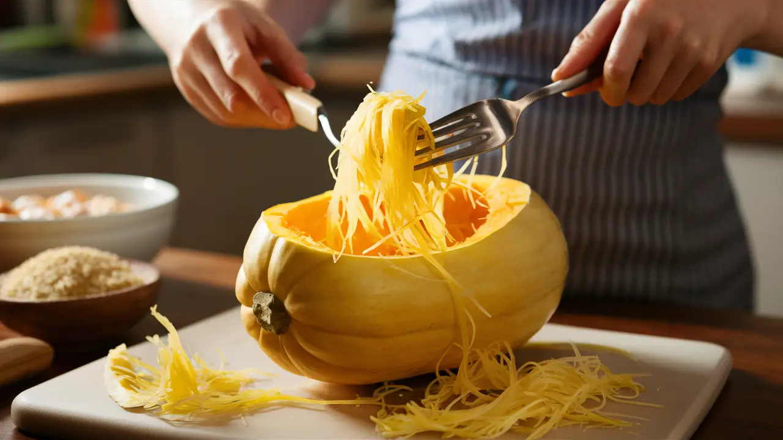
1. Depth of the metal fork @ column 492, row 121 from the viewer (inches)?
Seen from the camera, the metal fork @ column 492, row 121 lies at a depth of 31.4 in.
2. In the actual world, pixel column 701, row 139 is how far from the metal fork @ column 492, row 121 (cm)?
Measured in 3D, the distance from pixel column 701, row 139 to the metal fork @ column 492, row 121 is 36.6 cm.
